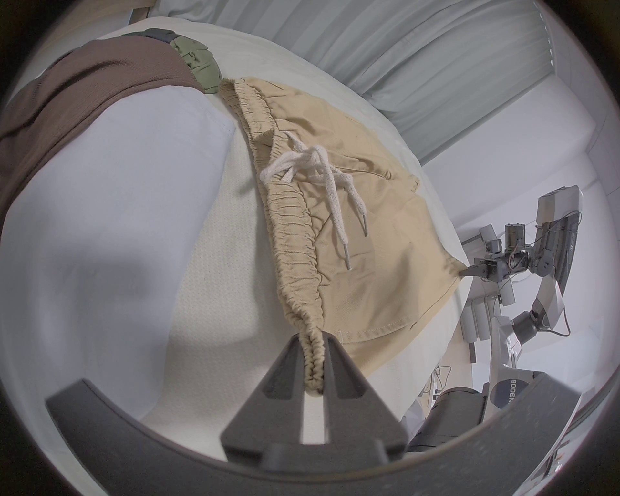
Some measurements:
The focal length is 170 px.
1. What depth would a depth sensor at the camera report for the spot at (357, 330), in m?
approximately 0.119 m
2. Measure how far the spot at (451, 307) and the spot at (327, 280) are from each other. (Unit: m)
approximately 0.419 m
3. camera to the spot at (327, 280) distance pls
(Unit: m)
approximately 0.118 m
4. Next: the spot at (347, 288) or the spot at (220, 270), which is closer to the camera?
the spot at (220, 270)
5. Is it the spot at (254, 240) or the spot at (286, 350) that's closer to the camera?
the spot at (286, 350)
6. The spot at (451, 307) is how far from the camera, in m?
approximately 0.327 m
